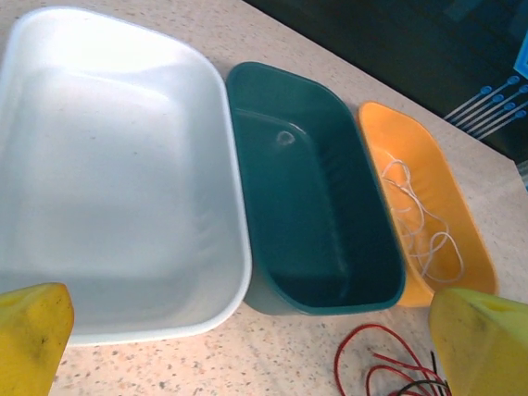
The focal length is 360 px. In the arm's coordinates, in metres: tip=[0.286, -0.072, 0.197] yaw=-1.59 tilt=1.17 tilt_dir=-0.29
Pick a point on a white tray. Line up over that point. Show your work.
White tray: pixel (106, 190)
Going straight down, the gripper lands at: (95, 374)
Gap right in the image ≈ -0.023 m, after correcting for the viewing angle (in raw pixels, the point is right of the landing spot)
Gap up in the image ≈ 0.127 m
Image right, in the arm's axes = (cos(yaw), sin(yaw)) = (cos(-1.59), sin(-1.59)) = (-0.019, -1.000)
Image up, in the arm's axes = (-sin(yaw), cos(yaw)) = (1.000, -0.019)
Move = gap right × image right + gap up × image up = -0.023 × (-0.019, -1.000) + 0.127 × (1.000, -0.019) = (0.127, 0.021) m
New position = tip + move = (0.286, -0.072) + (0.127, 0.021) = (0.413, -0.051) m
Length of the move = √(0.127² + 0.021²) = 0.129 m
Lined up to begin with (within 0.02 m)? 0.129 ≥ 0.02, so no
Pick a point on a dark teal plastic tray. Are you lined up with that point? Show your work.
Dark teal plastic tray: pixel (328, 254)
Going straight down, the gripper lands at: (95, 374)
Gap right in the image ≈ 0.201 m
Gap up in the image ≈ 0.120 m
Image right, in the arm's axes = (cos(yaw), sin(yaw)) = (cos(-1.59), sin(-1.59)) = (-0.019, -1.000)
Image up, in the arm's axes = (-sin(yaw), cos(yaw)) = (1.000, -0.019)
Move = gap right × image right + gap up × image up = 0.201 × (-0.019, -1.000) + 0.120 × (1.000, -0.019) = (0.116, -0.203) m
New position = tip + move = (0.286, -0.072) + (0.116, -0.203) = (0.402, -0.275) m
Length of the move = √(0.116² + (-0.203)²) = 0.234 m
Lined up (within 0.02 m)? 0.234 ≥ 0.02, so no
